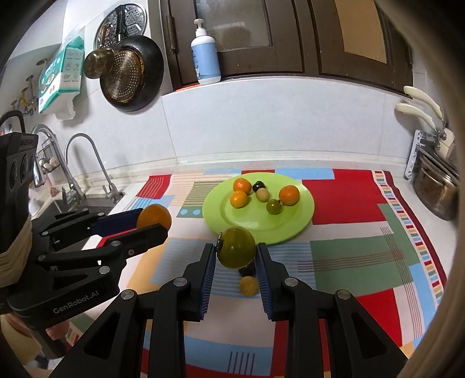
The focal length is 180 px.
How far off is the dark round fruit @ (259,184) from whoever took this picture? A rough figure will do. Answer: Estimated at 38 cm.
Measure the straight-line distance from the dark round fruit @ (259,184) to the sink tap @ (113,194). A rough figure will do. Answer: Approximately 46 cm.
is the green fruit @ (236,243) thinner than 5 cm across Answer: yes
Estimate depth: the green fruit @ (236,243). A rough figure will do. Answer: Approximately 11 cm.
